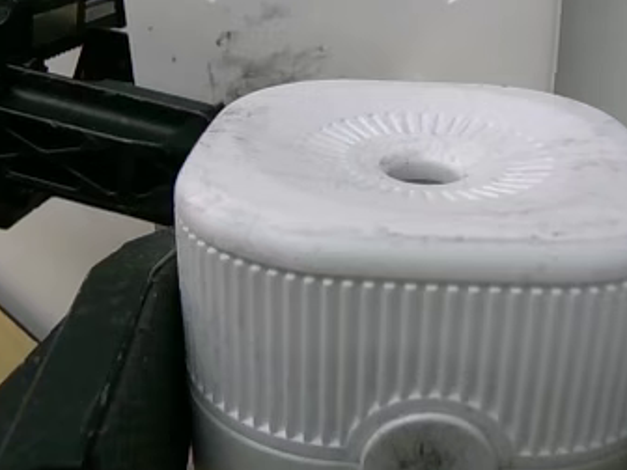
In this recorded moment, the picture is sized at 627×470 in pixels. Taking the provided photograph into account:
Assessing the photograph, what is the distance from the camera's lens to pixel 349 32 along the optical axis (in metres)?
0.134

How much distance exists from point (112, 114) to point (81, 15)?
1.72 inches

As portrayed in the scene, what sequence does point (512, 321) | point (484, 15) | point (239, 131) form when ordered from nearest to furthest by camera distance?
point (512, 321) → point (239, 131) → point (484, 15)

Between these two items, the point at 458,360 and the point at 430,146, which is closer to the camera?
the point at 458,360

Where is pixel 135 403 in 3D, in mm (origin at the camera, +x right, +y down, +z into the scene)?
(-16, 15, 69)

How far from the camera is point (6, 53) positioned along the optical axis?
5.62 inches

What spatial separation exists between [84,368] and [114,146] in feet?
0.235

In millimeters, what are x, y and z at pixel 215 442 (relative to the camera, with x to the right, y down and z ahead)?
(-10, 21, 79)

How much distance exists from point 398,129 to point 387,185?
0.024 metres

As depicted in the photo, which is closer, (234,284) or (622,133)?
(234,284)

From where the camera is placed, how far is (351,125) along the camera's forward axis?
0.098m

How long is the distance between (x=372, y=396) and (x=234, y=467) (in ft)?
0.061

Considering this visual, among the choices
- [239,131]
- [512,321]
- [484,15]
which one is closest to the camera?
[512,321]

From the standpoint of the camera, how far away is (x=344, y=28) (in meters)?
0.134

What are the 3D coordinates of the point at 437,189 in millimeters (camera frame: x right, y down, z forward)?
(13, -5, 75)

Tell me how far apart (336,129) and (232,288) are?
3.5cm

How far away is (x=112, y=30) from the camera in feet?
0.568

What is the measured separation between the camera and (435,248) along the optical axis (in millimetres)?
64

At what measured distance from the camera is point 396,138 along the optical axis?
0.315 feet

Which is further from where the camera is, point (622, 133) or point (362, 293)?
point (622, 133)

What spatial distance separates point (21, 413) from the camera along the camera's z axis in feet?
0.209

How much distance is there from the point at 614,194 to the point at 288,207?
0.034 meters

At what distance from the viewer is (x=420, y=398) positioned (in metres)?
0.068
